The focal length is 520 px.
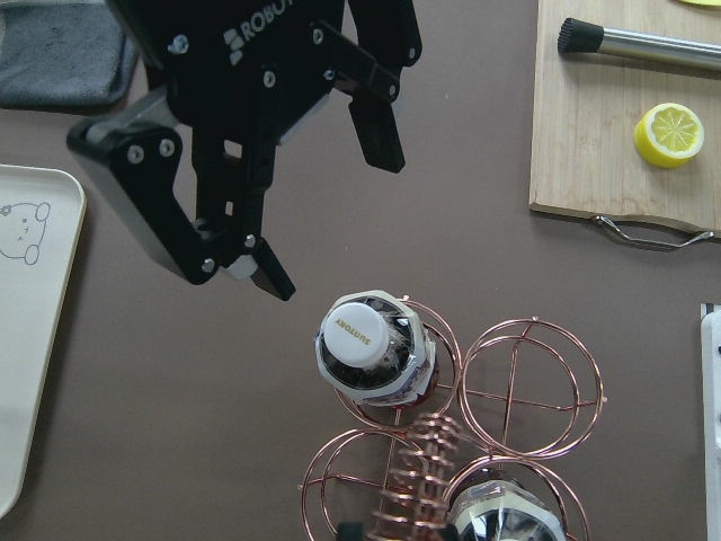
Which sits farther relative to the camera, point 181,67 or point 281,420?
point 281,420

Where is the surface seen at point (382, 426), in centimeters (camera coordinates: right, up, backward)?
(1.8, -12.7, -43.5)

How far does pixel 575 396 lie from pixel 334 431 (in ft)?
0.692

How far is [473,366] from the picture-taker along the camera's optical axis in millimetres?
461

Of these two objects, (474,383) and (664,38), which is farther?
(664,38)

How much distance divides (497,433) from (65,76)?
0.523m

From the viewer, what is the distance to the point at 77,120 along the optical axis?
0.506m

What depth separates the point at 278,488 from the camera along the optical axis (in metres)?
0.429

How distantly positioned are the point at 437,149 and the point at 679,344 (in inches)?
11.29

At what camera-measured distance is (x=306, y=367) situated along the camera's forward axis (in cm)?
45.5

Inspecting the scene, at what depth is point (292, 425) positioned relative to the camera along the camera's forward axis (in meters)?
0.442

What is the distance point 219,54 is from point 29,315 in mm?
400

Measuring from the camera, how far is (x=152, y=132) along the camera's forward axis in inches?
5.87

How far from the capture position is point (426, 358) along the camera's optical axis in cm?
32.7

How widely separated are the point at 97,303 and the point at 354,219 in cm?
24.1

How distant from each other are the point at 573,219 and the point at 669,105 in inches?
5.54

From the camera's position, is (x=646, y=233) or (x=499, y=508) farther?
(x=646, y=233)

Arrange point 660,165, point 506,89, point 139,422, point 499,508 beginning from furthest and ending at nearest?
point 506,89 > point 660,165 > point 139,422 > point 499,508

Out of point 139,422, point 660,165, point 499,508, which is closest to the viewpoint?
point 499,508

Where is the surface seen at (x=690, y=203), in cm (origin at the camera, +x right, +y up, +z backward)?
(31.1, 6.6, -49.4)

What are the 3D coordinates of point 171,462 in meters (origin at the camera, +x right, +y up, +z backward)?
(-0.155, -0.155, -0.430)

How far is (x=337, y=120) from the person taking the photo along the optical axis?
518 mm

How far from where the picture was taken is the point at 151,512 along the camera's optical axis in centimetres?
42.0
